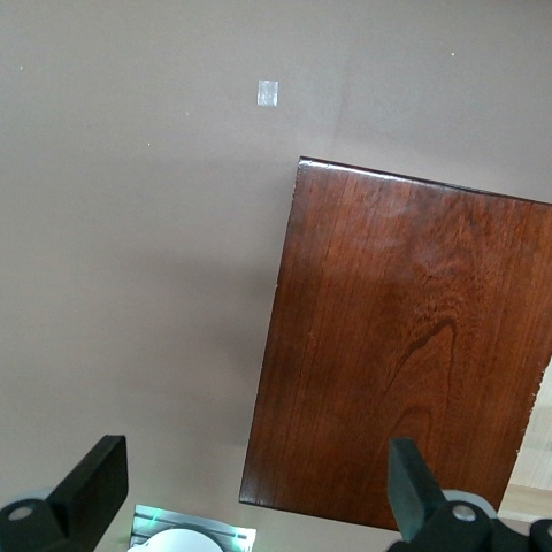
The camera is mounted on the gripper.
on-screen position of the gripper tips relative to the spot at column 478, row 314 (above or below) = Below.
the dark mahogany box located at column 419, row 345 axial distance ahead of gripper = 24 centimeters.
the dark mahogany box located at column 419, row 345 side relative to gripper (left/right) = Right.
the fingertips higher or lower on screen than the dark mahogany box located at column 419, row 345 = Lower.
